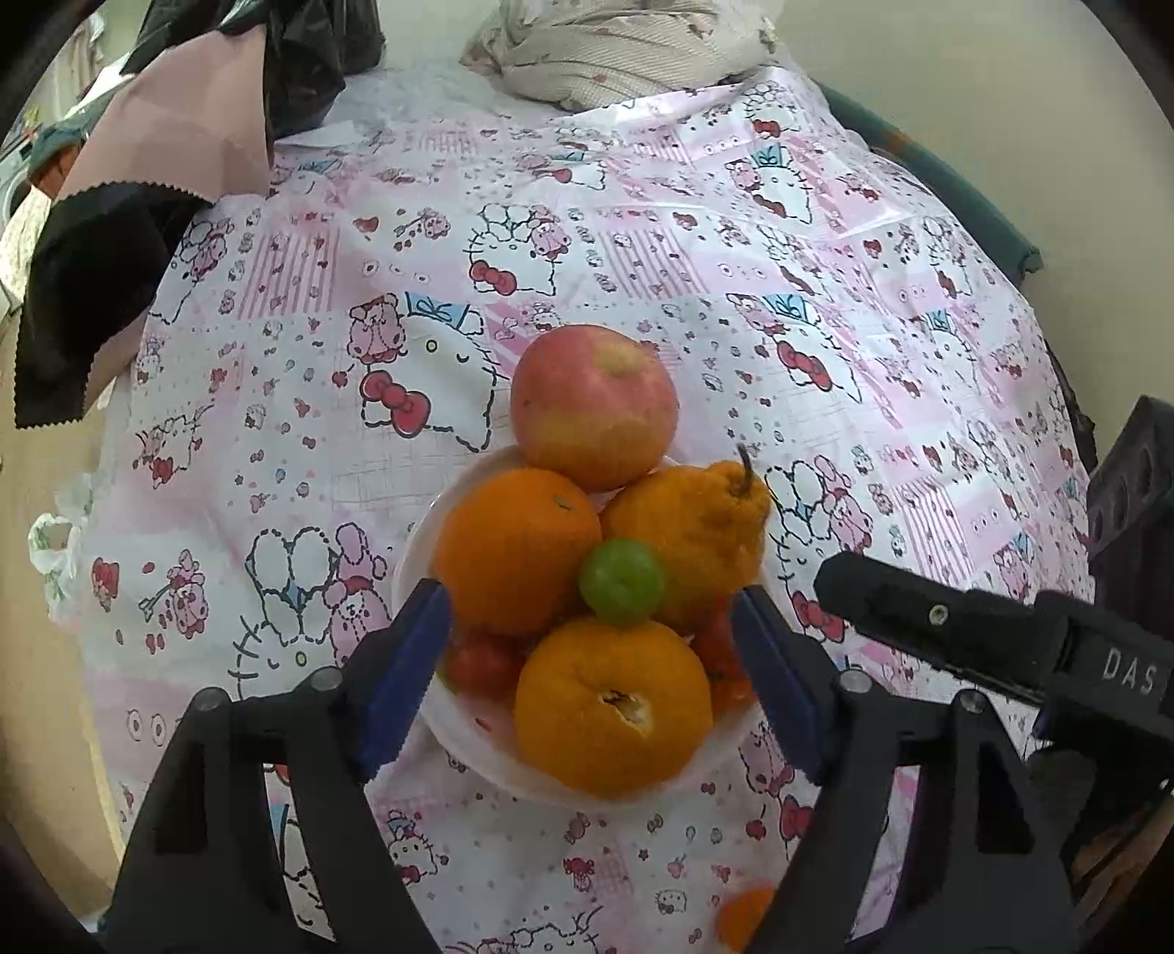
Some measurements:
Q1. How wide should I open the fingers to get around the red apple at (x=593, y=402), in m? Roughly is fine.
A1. I'd put it at 0.08 m.

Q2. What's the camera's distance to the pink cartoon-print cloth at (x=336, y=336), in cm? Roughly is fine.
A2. That's 27 cm.

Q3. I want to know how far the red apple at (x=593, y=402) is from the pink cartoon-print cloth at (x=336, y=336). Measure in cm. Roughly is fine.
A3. Estimated: 21 cm.

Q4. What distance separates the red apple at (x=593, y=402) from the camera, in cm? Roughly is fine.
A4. Approximately 19 cm.

